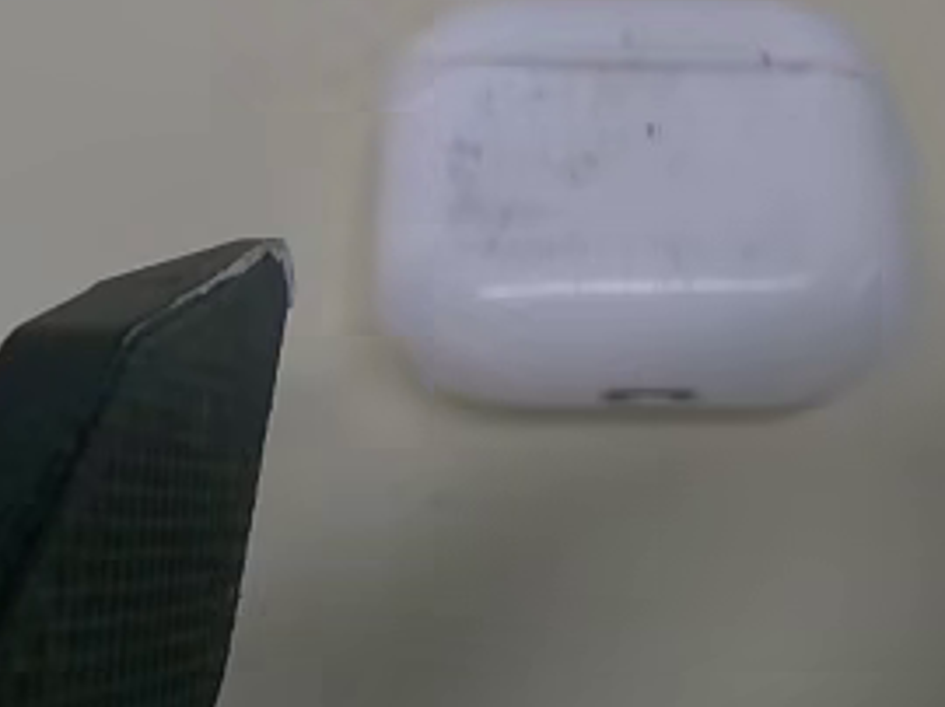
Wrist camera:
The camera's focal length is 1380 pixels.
The rounded white earbud case at (645,194) is roughly 5.2 cm across.
